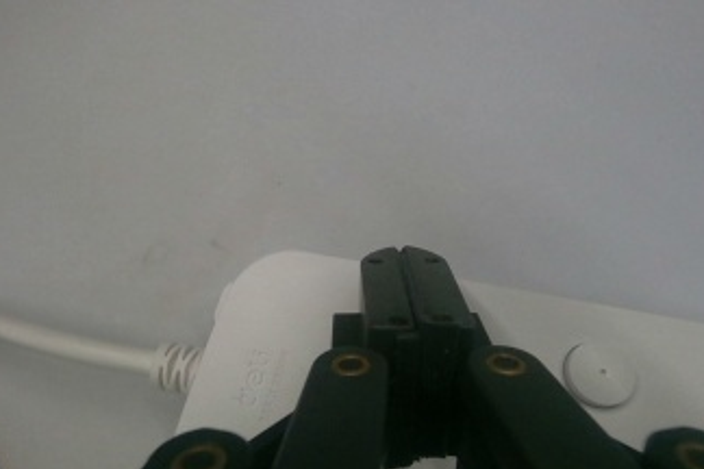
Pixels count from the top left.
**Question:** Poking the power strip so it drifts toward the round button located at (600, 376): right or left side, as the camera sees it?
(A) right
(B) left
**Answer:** B

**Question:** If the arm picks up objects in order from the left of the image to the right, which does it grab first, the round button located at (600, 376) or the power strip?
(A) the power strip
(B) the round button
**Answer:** A

